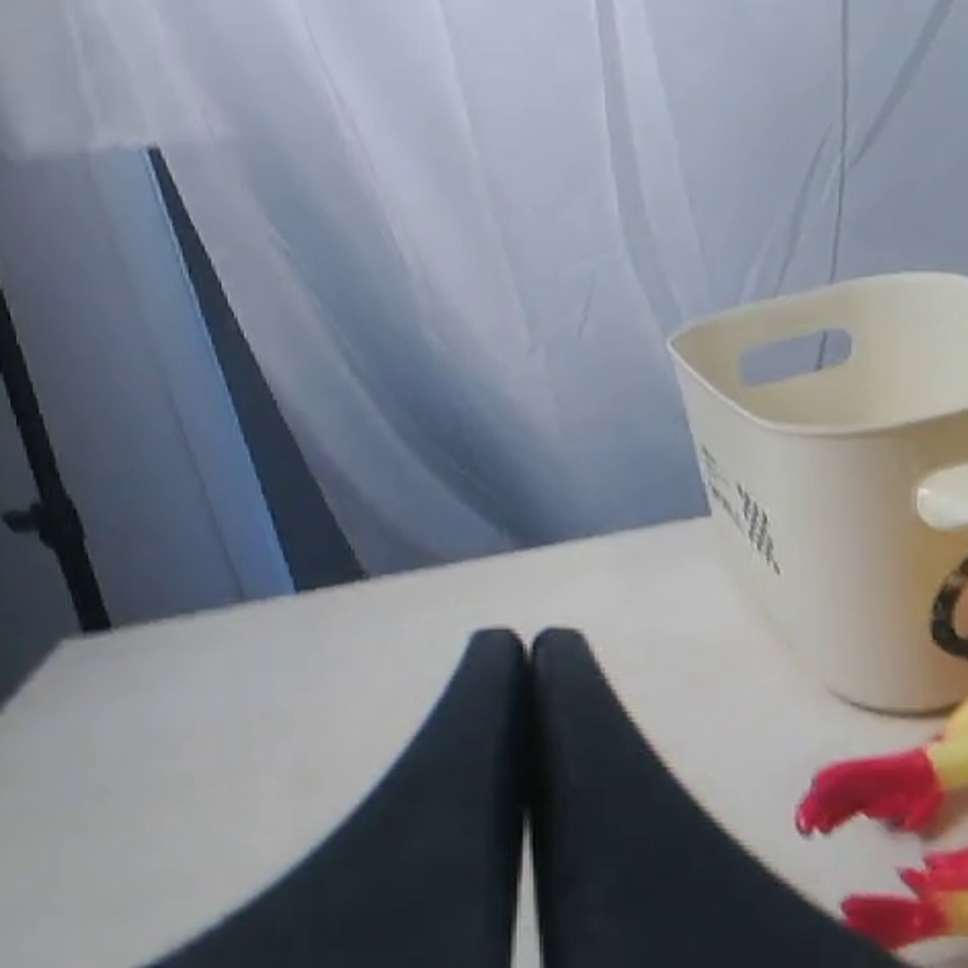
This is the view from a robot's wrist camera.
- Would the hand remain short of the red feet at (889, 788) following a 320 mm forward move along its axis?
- No
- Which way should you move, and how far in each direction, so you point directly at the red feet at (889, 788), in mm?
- Right: 112 mm and down: 141 mm
